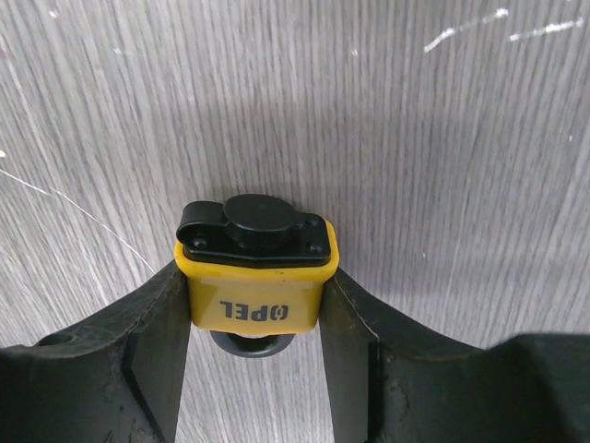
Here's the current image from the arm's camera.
[request] Of the yellow padlock at x=253, y=305 and the point at x=100, y=280, which sits deeper in the scene? Answer in a sentence.
[reply] Of the two, the yellow padlock at x=253, y=305 and the point at x=100, y=280, the farther is the point at x=100, y=280.
[request] Of the point at x=373, y=403 and the point at x=252, y=191, which sits deeper in the scene? Answer in a sentence.
[reply] Of the two, the point at x=373, y=403 and the point at x=252, y=191, the farther is the point at x=252, y=191.
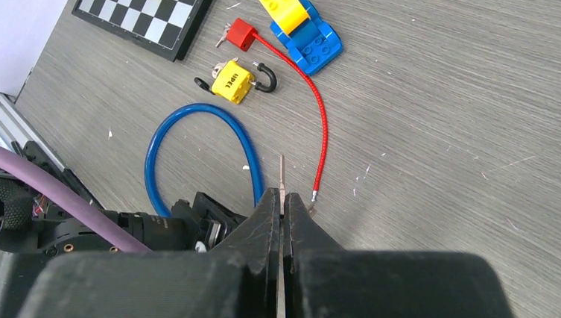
[request] Of the brick car at x=304, y=28 and the chessboard at x=139, y=13, which sits deeper in the scene? Answer in a sentence.
[reply] Of the two, the brick car at x=304, y=28 and the chessboard at x=139, y=13, the farther is the chessboard.
[request] Of the yellow padlock at x=234, y=80 and the grey bench at x=456, y=128, which sits deeper in the scene? Answer in a sentence.
[reply] Of the two, the yellow padlock at x=234, y=80 and the grey bench at x=456, y=128, the farther is the yellow padlock.
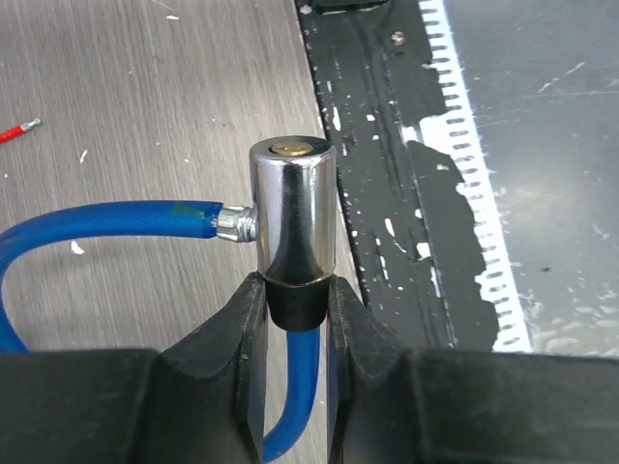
[request] Of the point at x=516, y=61 and the point at x=16, y=302, which sits deeper in the scene? Answer in a sentence.
[reply] Of the two, the point at x=516, y=61 and the point at x=16, y=302, the farther is the point at x=516, y=61.
[request] Of the chrome lock cylinder at x=293, y=216 and the point at x=198, y=60, which sits deeper in the scene? Answer in a sentence.
[reply] Of the two, the chrome lock cylinder at x=293, y=216 and the point at x=198, y=60, the farther is the point at x=198, y=60.
